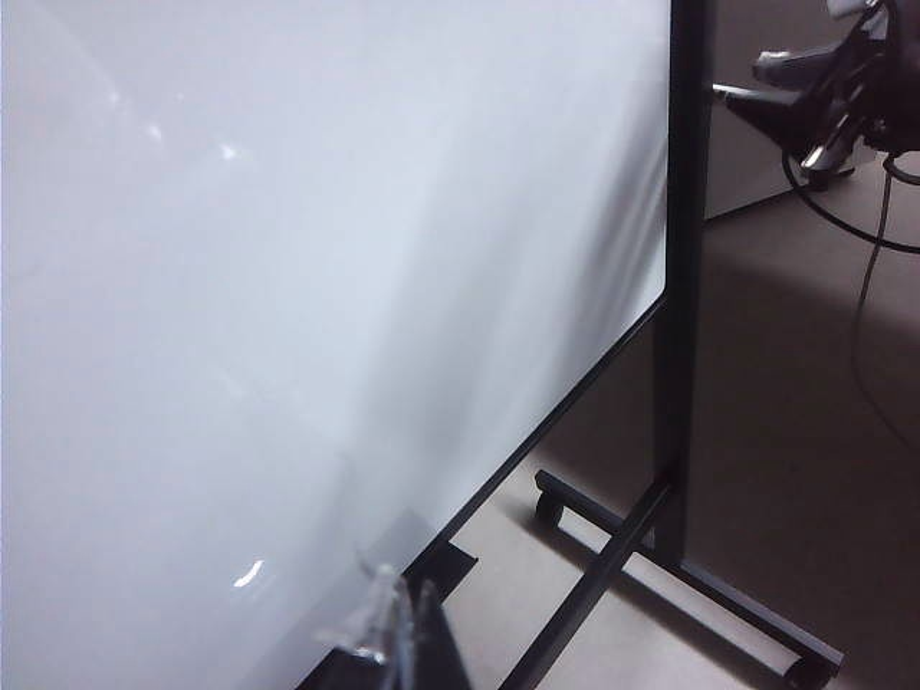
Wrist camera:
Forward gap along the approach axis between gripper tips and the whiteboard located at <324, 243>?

Counting only the direction the gripper points, the whiteboard located at <324, 243> is ahead of the jaw tips by 22.5 cm.

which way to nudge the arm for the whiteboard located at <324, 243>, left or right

To line up with the whiteboard located at <324, 243>, the gripper must shift left.

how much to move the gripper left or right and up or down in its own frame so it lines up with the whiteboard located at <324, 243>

In the gripper frame, pointing the fingers straight at the whiteboard located at <324, 243> calls for a shift of 6.2 cm to the left and 2.6 cm down.

